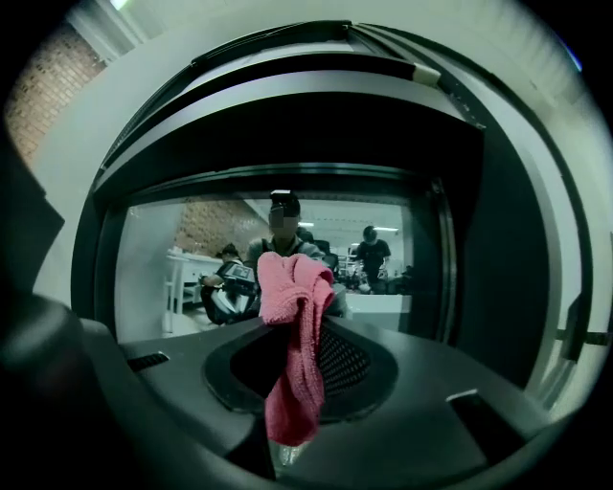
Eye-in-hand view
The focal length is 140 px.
point <409, 345> depth (centimetres): 5.1
depth offset point <376, 184> relative to point <384, 365> (centimetres): 13.0
nearest pick (point <330, 293>, point <378, 337>): point <378, 337>
point <257, 322> camera range (centimetres): 8.3
